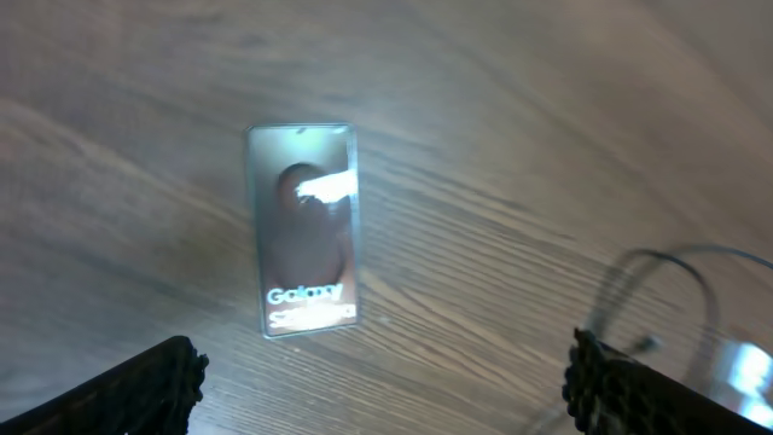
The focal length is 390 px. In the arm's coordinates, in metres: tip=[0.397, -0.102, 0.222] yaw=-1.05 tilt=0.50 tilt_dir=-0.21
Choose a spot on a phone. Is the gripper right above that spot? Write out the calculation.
Phone: at (302, 156)
Going straight down, the gripper lands at: (287, 235)
Error right in the picture ~ 0.012 m
Error up in the picture ~ 0.061 m
Picture right, in the arm's axes = (cos(yaw), sin(yaw)) = (cos(-1.05), sin(-1.05)) = (0.498, -0.867)
Picture up, in the arm's axes = (-sin(yaw), cos(yaw)) = (0.867, 0.498)
Move = error right * picture right + error up * picture up = 0.012 * (0.498, -0.867) + 0.061 * (0.867, 0.498) = (0.059, 0.020) m
Goal = tip + move = (0.397, -0.102) + (0.059, 0.020) = (0.456, -0.082) m
Distance to move = sqrt(0.059**2 + 0.020**2) = 0.062 m
Lined up (within 0.02 m)? 0.062 >= 0.02, so no
